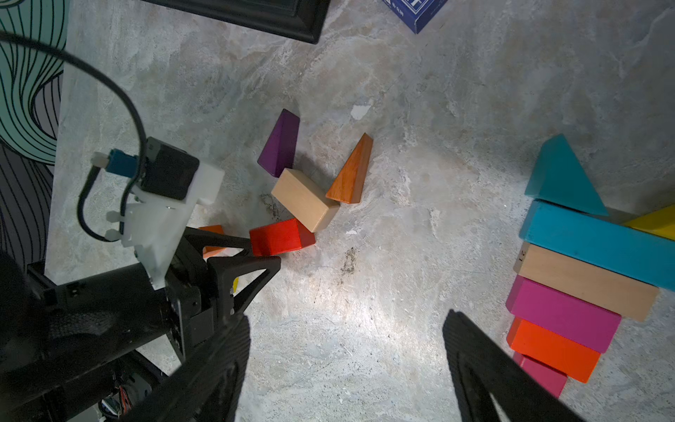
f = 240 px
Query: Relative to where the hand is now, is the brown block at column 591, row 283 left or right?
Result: Right!
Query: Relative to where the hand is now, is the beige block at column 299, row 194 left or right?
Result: Left!
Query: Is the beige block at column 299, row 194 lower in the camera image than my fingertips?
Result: No.
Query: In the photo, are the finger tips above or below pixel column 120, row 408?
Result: In the photo, the finger tips are above pixel column 120, row 408.
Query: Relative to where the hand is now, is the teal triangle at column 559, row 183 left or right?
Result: Right!
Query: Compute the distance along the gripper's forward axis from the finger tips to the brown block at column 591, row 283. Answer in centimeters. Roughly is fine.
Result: 6 cm along the approach axis.
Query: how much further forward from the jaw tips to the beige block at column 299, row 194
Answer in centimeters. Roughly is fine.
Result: Approximately 14 cm.
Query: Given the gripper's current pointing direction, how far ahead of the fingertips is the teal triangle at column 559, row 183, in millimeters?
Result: Estimated 93 mm.
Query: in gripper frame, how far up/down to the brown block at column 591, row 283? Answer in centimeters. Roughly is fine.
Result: Go 3 cm down.
